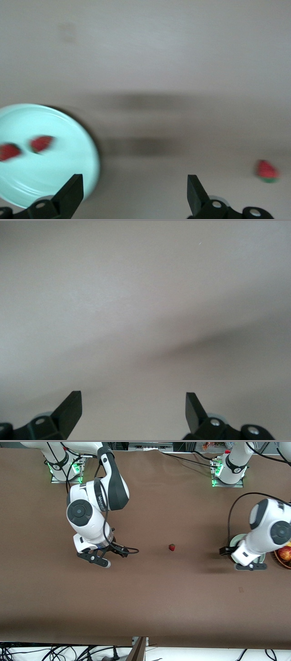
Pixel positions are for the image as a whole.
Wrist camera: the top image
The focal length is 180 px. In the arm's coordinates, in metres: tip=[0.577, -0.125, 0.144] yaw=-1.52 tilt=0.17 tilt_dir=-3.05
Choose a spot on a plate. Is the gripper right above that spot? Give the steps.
Plate: at (86, 150)
Where the gripper would land: (140, 125)
Error right in the image ≈ -0.096 m
Error up in the image ≈ -0.041 m
Image right, in the arm's axes = (cos(yaw), sin(yaw)) = (cos(-1.52), sin(-1.52)) = (0.051, -0.999)
Image up, in the arm's axes = (-sin(yaw), cos(yaw)) = (0.999, 0.051)
Move = error right · image right + error up · image up = -0.096 · (0.051, -0.999) + (-0.041) · (0.999, 0.051) = (-0.046, 0.094) m
Goal = tip + move = (0.577, -0.125) + (-0.046, 0.094) = (0.531, -0.031) m
Length of the move = √((-0.046)² + 0.094²) = 0.105 m
Lined up (within 0.02 m)? 0.105 ≥ 0.02, so no
